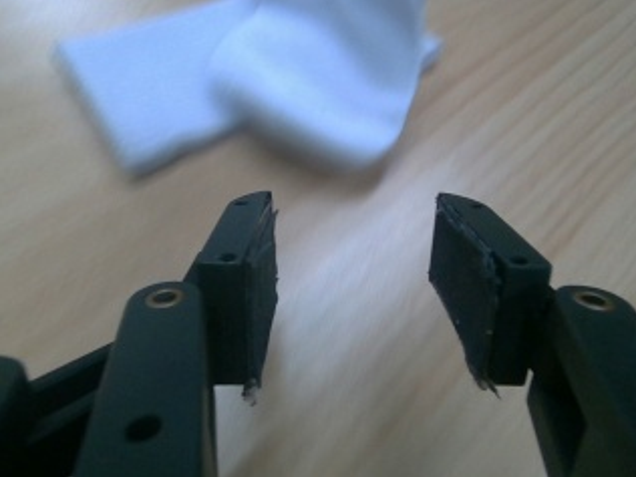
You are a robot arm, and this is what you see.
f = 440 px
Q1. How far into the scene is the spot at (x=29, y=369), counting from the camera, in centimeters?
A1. Roughly 12.2 cm.

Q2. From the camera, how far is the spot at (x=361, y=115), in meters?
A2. It's 0.163 m away.

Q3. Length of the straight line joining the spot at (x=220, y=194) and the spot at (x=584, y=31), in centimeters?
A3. Somewhere around 19.4 cm.

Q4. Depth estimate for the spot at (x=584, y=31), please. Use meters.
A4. About 0.209 m from the camera.

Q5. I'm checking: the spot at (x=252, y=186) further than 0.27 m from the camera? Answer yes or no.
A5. No

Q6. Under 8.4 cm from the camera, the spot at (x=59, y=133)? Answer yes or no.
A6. No

